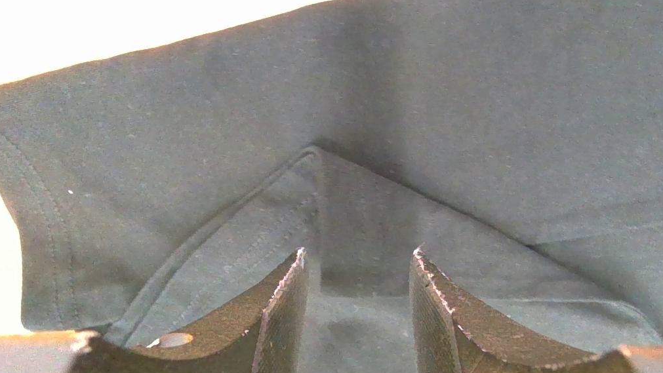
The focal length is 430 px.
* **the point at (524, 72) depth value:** 150 mm.
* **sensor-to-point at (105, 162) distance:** 196 mm.
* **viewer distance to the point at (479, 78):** 154 mm.
